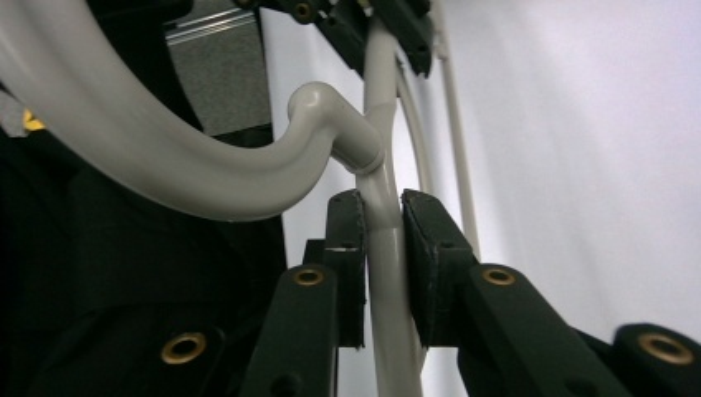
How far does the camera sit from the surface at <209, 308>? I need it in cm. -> 25 centimetres
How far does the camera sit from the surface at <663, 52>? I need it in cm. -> 25 centimetres
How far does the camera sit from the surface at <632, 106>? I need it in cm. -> 24 centimetres
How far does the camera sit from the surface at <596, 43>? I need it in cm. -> 26 centimetres
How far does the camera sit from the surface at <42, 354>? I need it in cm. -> 22 centimetres
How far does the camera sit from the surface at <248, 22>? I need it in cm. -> 115 centimetres
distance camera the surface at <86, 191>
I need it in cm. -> 26 centimetres
